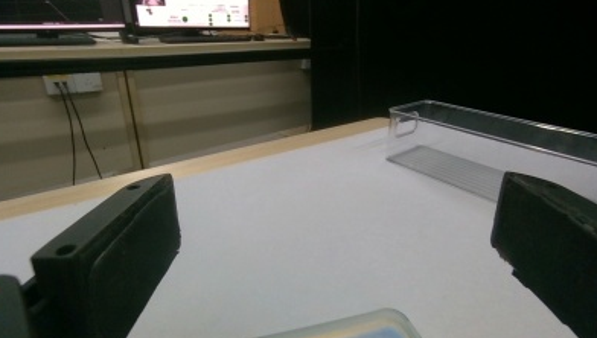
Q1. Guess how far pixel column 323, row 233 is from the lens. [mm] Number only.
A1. 306

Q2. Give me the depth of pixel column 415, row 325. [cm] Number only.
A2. 21.6

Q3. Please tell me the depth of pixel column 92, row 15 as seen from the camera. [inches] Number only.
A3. 56.3

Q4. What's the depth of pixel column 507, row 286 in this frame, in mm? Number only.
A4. 248

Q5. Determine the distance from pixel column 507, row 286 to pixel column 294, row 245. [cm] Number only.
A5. 16.9

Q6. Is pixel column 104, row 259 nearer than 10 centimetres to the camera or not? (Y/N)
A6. Y

